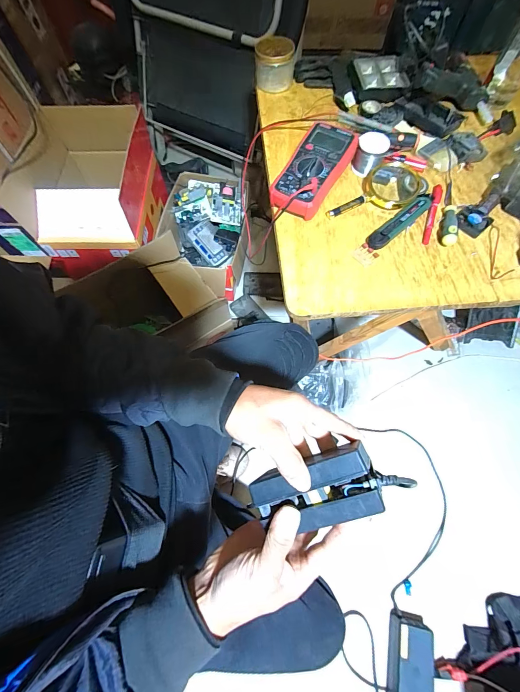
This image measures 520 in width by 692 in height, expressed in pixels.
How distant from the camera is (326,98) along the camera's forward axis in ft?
2.142

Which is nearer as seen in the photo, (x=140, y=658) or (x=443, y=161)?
(x=140, y=658)

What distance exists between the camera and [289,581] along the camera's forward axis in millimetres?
295

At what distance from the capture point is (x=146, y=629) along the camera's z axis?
11.02 inches

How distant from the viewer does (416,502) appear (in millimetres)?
829

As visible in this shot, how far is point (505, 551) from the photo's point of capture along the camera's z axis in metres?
0.833

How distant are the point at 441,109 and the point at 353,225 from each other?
357 millimetres

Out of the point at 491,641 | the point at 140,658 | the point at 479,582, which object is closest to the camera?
the point at 140,658

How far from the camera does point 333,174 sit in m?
0.533

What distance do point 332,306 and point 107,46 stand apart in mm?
1333

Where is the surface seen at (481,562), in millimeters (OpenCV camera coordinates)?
(588, 575, 815)

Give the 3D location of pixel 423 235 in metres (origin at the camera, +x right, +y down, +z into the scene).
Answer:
(0.279, -0.189, 0.525)

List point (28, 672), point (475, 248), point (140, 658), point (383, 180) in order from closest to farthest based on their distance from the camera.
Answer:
point (28, 672)
point (140, 658)
point (475, 248)
point (383, 180)

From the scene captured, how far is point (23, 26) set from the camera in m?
1.057

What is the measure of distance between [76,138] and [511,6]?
143.0cm

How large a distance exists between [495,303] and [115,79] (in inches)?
57.81

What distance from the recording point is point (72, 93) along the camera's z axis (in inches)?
52.81

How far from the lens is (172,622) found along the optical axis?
280 mm

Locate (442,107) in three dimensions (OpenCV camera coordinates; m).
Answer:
(0.373, -0.488, 0.628)

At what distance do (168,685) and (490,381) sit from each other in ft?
3.634

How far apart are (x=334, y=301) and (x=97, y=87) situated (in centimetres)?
152.9

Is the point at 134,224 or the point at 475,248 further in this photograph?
the point at 134,224

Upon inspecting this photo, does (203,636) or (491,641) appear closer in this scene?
(203,636)
